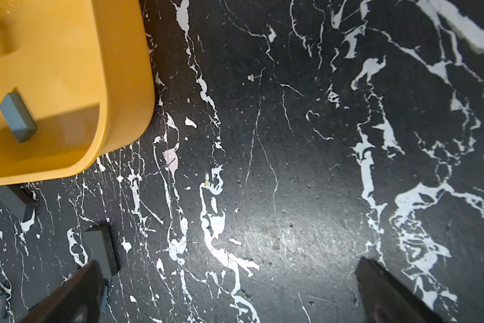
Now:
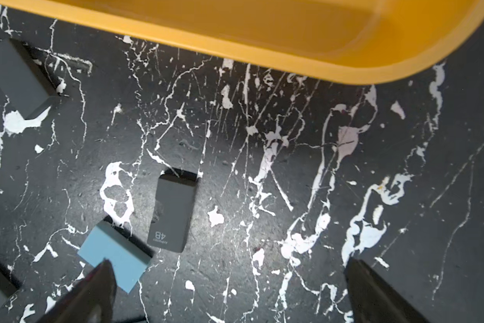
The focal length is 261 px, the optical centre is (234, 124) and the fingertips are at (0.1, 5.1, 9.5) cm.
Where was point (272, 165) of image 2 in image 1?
[139, 197]
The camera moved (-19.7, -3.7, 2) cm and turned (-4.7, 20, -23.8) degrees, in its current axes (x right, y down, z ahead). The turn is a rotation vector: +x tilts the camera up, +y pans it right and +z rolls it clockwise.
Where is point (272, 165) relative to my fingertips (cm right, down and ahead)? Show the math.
Match in image 1: (139, 197)
Lens distortion: small
With the camera's turn undone = (139, 197) rotated by (4.7, -20, 23.8) degrees = (-4, 114)
Shift in x = -4 − 272 = -276 px
Pixels from centre = -4 − 234 = -238 px
Depth = (focal length × move right − pixels from centre × move ahead) / shift = (261 × (-19.7) − (-238) × 2) / (-276) = (-5141.7 − (-476)) / (-276) = -4665.7 / (-276) = 16.9 cm
Right of the camera ≈ 2.5 cm
Down from the camera ≈ 2.5 cm
From the fingertips = (right, down, depth) − fingertips = (2.5, 2.5, 16.9) − (0.1, 5.1, 9.5) = (2.4, -2.6, 7.4) cm
Would closing now pinch that exact spot? no
